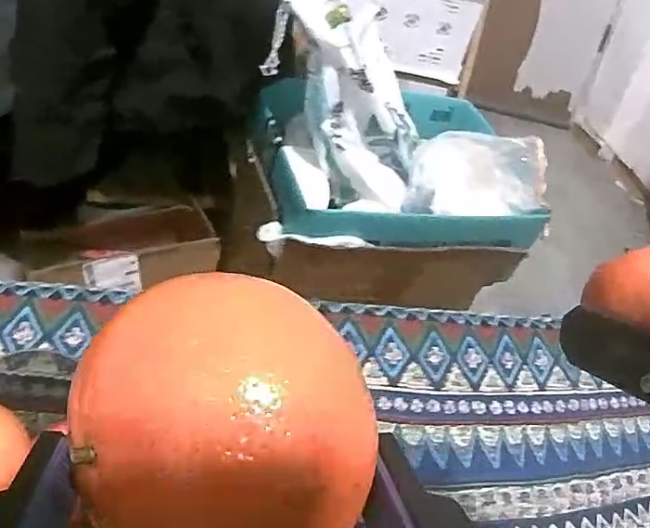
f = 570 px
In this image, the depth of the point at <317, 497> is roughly 9.0 centimetres.
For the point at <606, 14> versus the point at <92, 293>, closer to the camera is the point at <92, 293>.
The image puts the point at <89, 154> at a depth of 57.8 centimetres.
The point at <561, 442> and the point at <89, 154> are 54.8 centimetres apart.
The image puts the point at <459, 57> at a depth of 84.4 centimetres.
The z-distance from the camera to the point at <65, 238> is 73.9 centimetres.
